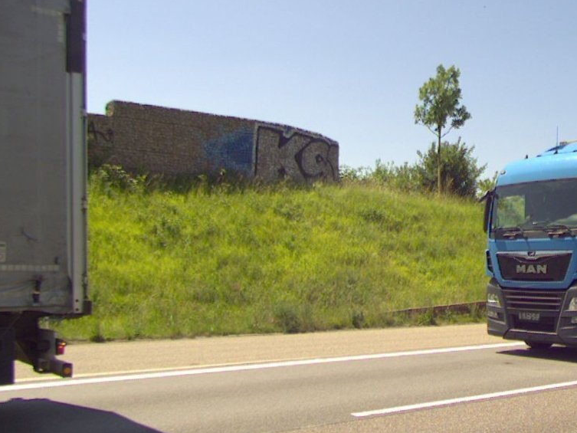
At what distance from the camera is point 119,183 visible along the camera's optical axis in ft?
83.2

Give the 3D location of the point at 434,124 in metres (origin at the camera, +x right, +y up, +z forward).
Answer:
(6.82, 4.18, 35.42)

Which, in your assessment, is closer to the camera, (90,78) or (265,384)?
(90,78)

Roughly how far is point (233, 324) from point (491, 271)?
8079 millimetres

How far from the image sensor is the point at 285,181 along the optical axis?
28.5 m

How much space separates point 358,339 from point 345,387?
6.23 metres

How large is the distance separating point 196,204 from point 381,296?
678cm

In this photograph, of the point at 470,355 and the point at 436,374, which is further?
the point at 470,355

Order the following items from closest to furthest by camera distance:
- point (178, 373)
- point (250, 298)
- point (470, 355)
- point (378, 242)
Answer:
point (178, 373)
point (470, 355)
point (250, 298)
point (378, 242)

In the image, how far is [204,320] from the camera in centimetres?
1960

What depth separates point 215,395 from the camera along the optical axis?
8.92 meters

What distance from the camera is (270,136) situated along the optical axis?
29.0 metres

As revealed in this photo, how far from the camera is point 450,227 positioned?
2856cm

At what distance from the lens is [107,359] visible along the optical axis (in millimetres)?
12801

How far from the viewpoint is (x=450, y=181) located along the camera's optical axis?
3782 centimetres

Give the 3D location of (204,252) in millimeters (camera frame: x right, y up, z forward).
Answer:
(-2388, -1029, 22668)

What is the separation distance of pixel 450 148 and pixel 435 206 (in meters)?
9.59

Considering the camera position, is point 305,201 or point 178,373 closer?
point 178,373

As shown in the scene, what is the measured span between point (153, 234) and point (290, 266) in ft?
13.2

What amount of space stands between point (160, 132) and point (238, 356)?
15.5 m

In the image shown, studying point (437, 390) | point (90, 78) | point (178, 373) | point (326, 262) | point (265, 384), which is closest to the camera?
point (90, 78)

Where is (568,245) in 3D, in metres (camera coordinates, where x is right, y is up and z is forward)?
(4.52, -0.44, 11.83)

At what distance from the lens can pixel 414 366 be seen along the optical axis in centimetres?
1114
